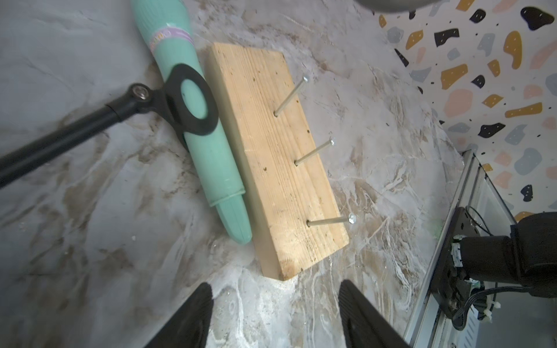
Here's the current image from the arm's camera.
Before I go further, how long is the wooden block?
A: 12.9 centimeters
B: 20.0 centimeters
B: 20.0 centimeters
